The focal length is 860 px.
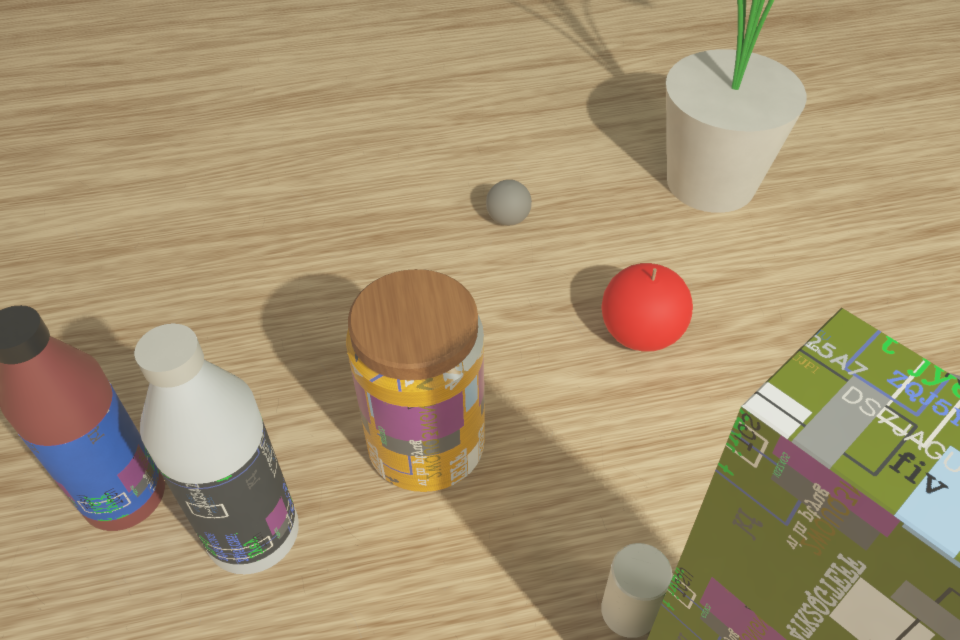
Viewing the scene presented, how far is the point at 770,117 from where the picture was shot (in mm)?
684

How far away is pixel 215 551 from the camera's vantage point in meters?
0.53

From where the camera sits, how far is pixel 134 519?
1.867ft

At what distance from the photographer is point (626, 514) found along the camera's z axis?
576mm

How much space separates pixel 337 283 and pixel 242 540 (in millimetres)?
256

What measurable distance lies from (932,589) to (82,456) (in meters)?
0.45

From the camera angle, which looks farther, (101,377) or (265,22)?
(265,22)

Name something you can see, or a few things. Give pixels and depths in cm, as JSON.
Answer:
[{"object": "bottle", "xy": [214, 453], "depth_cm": 44.6}, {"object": "ball", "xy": [508, 202], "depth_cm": 72.5}]

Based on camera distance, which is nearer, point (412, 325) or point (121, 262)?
point (412, 325)

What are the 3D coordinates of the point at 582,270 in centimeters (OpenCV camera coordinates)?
(8.6, -4.2, 72.0)

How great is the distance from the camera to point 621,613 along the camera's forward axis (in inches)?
19.69

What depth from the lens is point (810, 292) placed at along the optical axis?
2.302 ft

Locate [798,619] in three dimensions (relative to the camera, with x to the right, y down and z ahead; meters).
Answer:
(0.112, 0.105, 0.301)

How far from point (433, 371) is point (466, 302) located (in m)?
0.05

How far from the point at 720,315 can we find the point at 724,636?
0.37 metres

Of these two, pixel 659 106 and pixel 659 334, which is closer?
pixel 659 334

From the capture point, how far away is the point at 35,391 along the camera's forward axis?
46.4 centimetres

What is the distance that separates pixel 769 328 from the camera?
2.224 ft
